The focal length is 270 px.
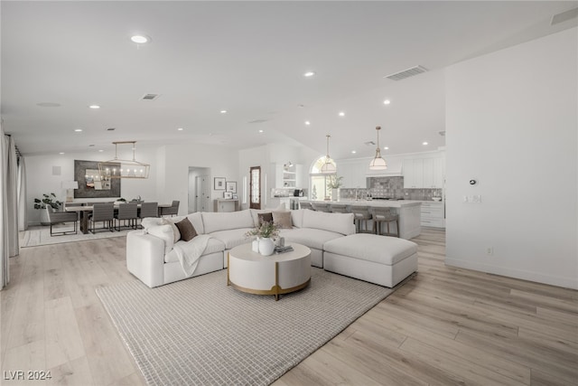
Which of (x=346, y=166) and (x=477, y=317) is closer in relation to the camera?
(x=477, y=317)

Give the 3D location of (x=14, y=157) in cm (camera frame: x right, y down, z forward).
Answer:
(-533, -69, 523)

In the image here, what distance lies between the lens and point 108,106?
417 cm

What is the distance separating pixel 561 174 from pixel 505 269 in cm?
146

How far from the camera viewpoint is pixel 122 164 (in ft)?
32.7

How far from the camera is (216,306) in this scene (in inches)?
115

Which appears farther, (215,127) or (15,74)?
(215,127)

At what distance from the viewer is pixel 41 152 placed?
27.3ft

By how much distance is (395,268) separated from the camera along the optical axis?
346cm

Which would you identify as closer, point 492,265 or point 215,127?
point 492,265

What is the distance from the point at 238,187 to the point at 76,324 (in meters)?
9.89

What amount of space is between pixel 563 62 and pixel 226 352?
506 centimetres

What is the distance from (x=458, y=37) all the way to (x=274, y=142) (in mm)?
7858

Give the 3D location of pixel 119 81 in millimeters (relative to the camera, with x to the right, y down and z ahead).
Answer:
(-2070, -1358, 3287)

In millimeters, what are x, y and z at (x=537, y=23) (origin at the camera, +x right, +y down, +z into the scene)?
(2814, -1920, 3041)

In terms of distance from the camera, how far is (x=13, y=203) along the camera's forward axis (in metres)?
4.94

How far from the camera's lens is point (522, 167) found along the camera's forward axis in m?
3.70

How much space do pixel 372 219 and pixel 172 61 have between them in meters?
5.08

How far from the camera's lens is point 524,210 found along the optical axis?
3.71 metres

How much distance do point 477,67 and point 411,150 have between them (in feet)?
15.2

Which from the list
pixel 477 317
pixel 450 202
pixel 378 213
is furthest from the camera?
pixel 378 213

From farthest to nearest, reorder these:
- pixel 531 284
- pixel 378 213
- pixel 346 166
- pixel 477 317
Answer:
pixel 346 166, pixel 378 213, pixel 531 284, pixel 477 317

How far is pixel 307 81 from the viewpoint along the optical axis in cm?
393
